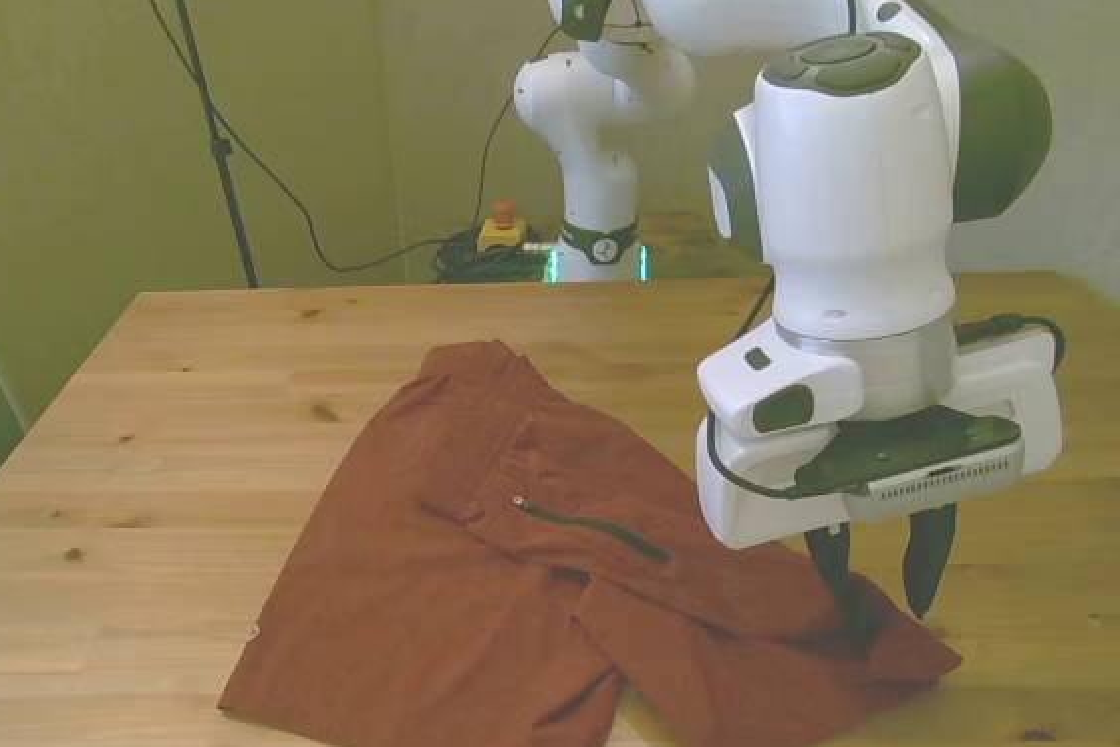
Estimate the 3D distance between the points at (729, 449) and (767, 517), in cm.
5.5
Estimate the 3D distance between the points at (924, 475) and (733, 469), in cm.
11.0
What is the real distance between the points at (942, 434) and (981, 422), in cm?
2.2
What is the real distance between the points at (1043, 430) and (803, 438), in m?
0.136
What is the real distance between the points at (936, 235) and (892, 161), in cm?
4.5
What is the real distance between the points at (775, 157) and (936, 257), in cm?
8.8
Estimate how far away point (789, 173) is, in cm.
36.3
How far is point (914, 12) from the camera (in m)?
0.484
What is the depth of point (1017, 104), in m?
0.405
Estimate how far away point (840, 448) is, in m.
0.424
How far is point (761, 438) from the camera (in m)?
0.407
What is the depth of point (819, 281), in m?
0.377
